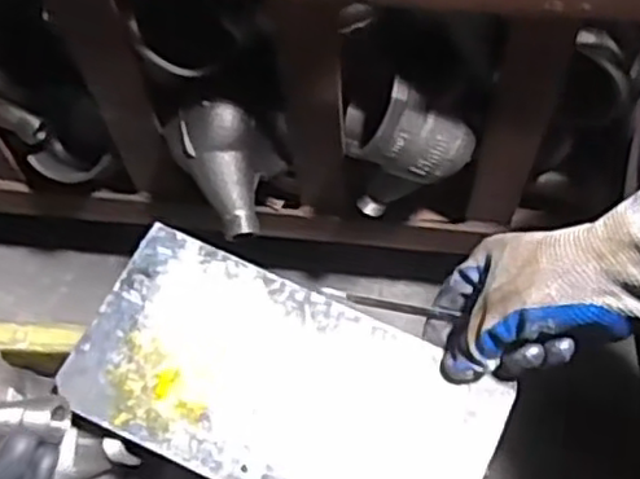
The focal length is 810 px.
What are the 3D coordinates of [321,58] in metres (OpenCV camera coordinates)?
(0.002, -0.114, 0.516)

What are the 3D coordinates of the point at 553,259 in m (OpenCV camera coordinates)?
(0.120, 0.010, 0.406)

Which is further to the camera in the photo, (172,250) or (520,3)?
(172,250)

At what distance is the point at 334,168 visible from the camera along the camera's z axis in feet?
2.064

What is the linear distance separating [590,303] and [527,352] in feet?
0.161

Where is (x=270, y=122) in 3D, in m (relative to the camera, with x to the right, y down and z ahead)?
(-0.036, -0.087, 0.606)

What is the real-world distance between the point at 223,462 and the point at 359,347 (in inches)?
3.89

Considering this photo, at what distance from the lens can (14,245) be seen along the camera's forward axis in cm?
85.6

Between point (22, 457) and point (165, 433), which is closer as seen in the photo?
point (22, 457)

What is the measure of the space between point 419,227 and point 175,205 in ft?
0.688

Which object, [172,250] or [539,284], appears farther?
[172,250]

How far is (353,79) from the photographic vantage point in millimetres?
596

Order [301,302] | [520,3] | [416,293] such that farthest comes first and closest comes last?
[416,293], [301,302], [520,3]

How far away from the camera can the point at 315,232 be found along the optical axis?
2.364 ft

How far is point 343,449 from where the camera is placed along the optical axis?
44.6 centimetres

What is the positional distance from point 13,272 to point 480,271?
1.812ft

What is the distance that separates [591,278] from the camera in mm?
394

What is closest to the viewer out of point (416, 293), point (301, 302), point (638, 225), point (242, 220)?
point (638, 225)

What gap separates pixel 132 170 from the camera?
682 millimetres

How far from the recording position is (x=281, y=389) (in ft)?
1.523

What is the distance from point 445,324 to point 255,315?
0.111 metres

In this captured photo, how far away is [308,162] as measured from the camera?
63.8cm

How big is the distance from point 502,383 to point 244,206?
0.235m
